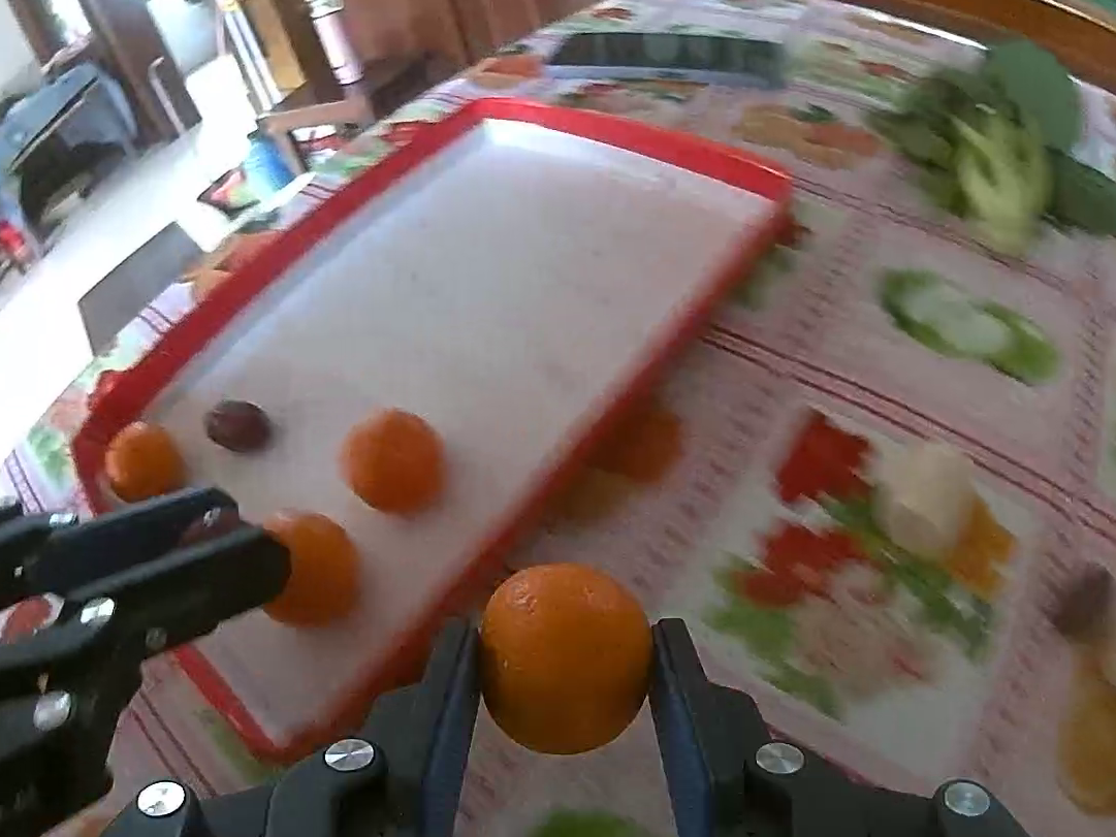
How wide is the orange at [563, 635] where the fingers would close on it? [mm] 29 mm
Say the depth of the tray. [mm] 267 mm
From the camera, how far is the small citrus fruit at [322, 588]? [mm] 177 mm
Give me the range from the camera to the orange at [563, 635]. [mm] 102 mm
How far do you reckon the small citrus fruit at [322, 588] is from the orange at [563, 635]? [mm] 103 mm
